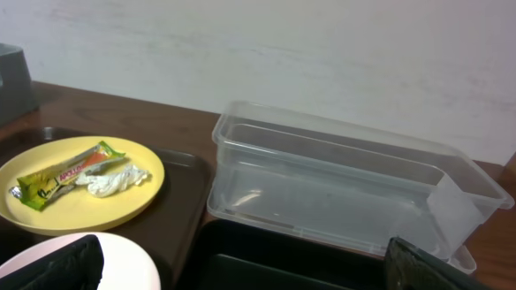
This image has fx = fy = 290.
In the image, going from the white scrap to the white bowl at (x=129, y=286), is the direction up or down?
Down.
Suppose the gripper slides to the right. Is it moving toward the white bowl at (x=129, y=286)?
No.
If the robot picked up the white bowl at (x=129, y=286) and carried it to the white scrap, would that object end up farther from the camera or closer to it than where it started?
Farther.
Which way — left or right — should the gripper slide to avoid the white scrap?
Right.
how far and which way, in camera directions (left/right, up/down, forward/back), is the pale yellow plate at (x=79, y=212) from the white scrap at (x=113, y=182)? Give it in cm.
2.3 centimeters left, 3.0 centimeters down and 3.3 centimeters back.
